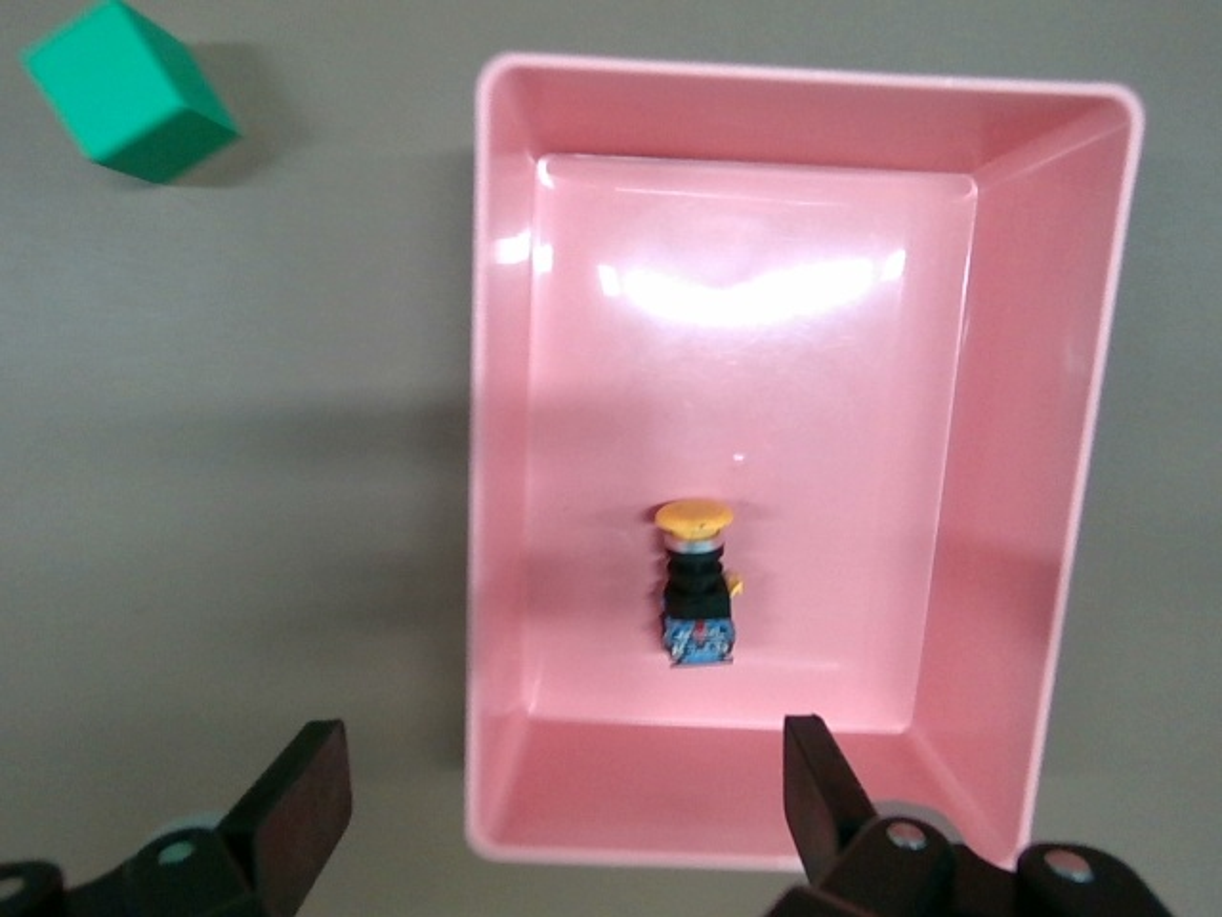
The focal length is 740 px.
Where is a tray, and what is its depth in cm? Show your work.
Pixel: (503, 383)
Opposite edges: (768, 869), (811, 73)
Span in pixels = √((811 − 768)² + (869 − 73)²) = 797 px
Physical span ≈ 31.9 cm
Depth = focal length × physical span ÷ span in pixels = 740 × 31.9 ÷ 797 = 29.6 cm
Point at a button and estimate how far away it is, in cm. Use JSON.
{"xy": [695, 583], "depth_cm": 36.7}
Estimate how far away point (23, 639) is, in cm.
40.3
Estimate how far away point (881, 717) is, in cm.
40.8
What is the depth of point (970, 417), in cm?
35.6
